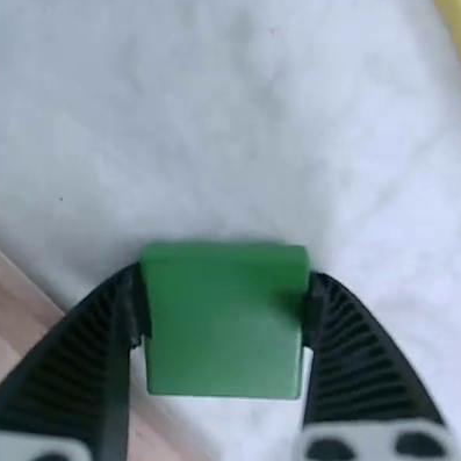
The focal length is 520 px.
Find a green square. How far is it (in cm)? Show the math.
Location: (225, 302)
Endpoints: (152, 317), (301, 322)
Size in the image = sqrt((301 - 152)**2 + (322 - 317)**2) = 149 px
Actual size ~ 3.5 cm
Depth = focal length * actual size / size in the image = 520 * 3.5 / 149 = 12.2 cm
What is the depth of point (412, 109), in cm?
10.8
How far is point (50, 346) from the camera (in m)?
0.10
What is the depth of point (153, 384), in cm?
13.2
